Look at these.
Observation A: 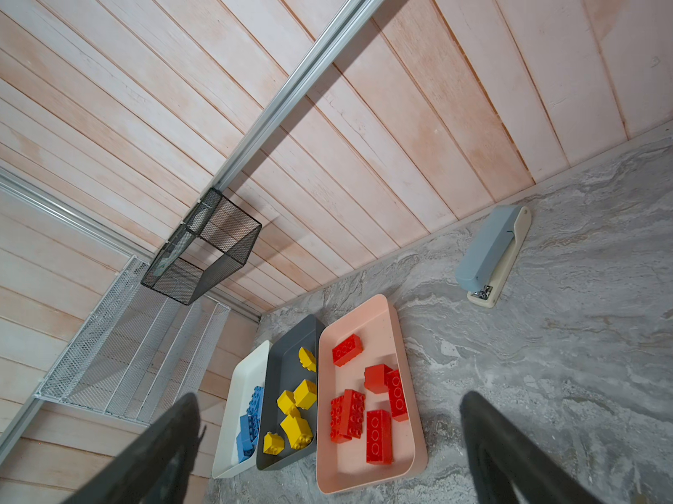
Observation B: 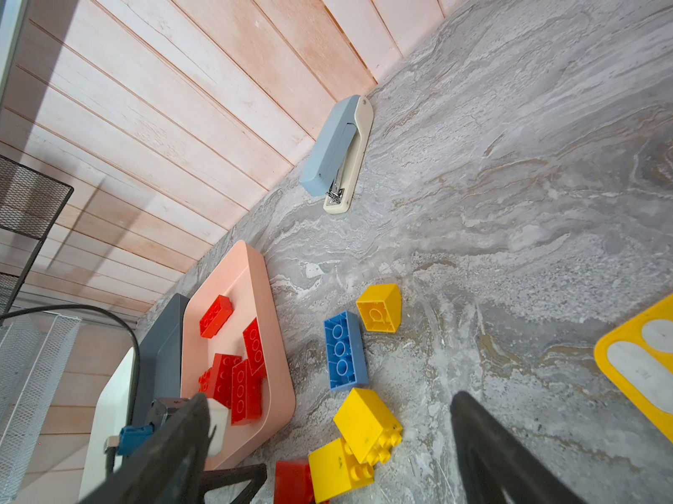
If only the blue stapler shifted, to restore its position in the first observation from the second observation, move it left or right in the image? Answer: right
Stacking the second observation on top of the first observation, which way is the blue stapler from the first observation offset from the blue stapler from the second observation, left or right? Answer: right
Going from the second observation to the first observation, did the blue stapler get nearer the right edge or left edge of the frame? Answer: right edge
